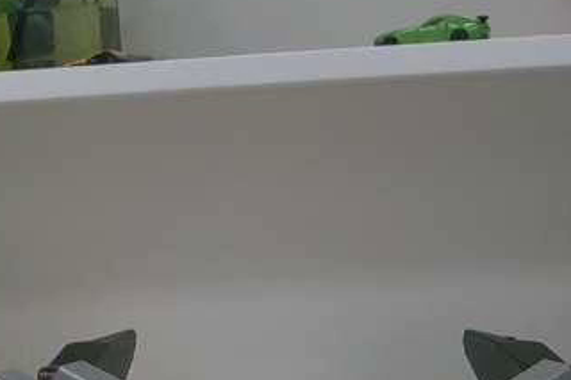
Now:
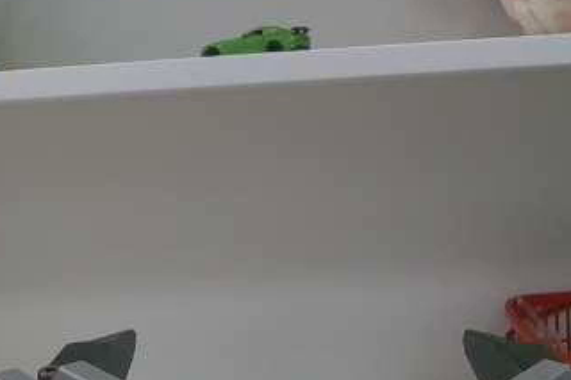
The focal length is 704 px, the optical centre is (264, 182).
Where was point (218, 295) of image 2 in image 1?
[352, 290]
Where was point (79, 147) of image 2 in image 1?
[214, 139]
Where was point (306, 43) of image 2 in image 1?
[487, 32]
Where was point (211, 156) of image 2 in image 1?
[348, 149]
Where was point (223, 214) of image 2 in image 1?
[360, 208]
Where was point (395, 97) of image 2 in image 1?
[536, 89]
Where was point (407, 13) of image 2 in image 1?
[551, 4]
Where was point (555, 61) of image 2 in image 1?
out of view
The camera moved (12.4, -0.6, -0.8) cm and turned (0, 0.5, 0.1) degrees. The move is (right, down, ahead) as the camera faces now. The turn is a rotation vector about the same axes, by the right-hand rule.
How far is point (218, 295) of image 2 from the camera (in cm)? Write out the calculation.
Match in image 1: (352, 290)
Lens distortion: small
Without the rotation = (352, 290) rotated by (0, -0.5, -0.1) degrees = (346, 290)
Parallax in x = 346 − 218 = 128 px
Pixels from centre = 346 − 264 = 82 px
Depth = (focal length × move right − pixels from centre × move ahead) / parallax = (704 × 12.4 − 82 × (-0.8)) / 128 = (8729.6 − (-65.6)) / 128 = 8795.2 / 128 = 68.7 cm
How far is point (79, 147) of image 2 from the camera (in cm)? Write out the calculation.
Match in image 1: (214, 139)
Lens distortion: small
Without the rotation = (214, 139) rotated by (0, -0.5, -0.1) degrees = (208, 139)
Parallax in x = 208 − 79 = 129 px
Pixels from centre = 208 − 264 = -56 px
Depth = (focal length × move right − pixels from centre × move ahead) / parallax = (704 × 12.4 − (-56) × (-0.8)) / 129 = (8729.6 − 44.8) / 129 = 8684.8 / 129 = 67.3 cm
